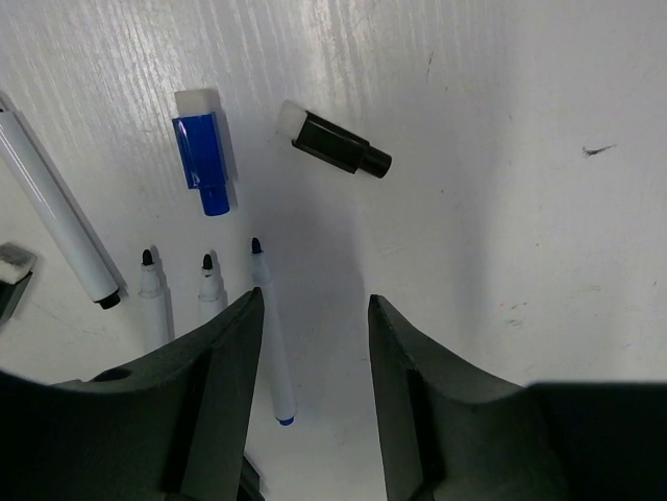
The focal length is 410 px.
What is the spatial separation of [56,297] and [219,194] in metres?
0.077

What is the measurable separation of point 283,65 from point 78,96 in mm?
65

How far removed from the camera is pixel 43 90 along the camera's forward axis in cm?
12.5

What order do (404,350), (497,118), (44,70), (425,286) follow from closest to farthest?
(404,350) < (44,70) < (497,118) < (425,286)

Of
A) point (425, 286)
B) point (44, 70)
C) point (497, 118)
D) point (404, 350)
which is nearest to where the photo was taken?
point (404, 350)

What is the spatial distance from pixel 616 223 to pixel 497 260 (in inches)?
2.12

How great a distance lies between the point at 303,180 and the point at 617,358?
0.182 meters

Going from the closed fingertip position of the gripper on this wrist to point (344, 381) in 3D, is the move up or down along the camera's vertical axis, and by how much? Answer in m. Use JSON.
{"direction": "down", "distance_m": 0.041}

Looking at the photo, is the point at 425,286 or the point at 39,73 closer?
the point at 39,73

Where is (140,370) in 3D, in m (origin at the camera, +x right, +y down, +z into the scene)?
(-0.038, 0.023, 0.080)

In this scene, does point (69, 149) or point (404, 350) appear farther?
point (69, 149)

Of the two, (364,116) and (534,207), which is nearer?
(364,116)

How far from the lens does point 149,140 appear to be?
0.135 meters

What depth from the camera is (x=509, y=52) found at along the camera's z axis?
139 mm

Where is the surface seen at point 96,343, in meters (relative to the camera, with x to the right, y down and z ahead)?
(-0.095, 0.036, 0.162)

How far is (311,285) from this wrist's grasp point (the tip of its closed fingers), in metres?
0.016

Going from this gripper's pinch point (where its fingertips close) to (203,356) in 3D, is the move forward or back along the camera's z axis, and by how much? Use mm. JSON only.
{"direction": "back", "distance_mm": 61}

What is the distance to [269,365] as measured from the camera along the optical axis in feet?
0.578

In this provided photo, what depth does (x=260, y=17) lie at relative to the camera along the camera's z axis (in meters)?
0.125

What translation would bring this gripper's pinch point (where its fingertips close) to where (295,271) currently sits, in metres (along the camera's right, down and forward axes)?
(-0.008, -0.010, 0.012)

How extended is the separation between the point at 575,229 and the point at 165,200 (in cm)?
16.4

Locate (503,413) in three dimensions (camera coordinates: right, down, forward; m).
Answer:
(0.017, 0.016, 0.040)

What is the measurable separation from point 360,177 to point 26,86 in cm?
11.0

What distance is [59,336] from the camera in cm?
15.9

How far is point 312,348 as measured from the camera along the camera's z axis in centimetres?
17.6

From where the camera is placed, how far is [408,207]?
15.7 cm

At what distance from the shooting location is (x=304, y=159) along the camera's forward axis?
0.474 ft
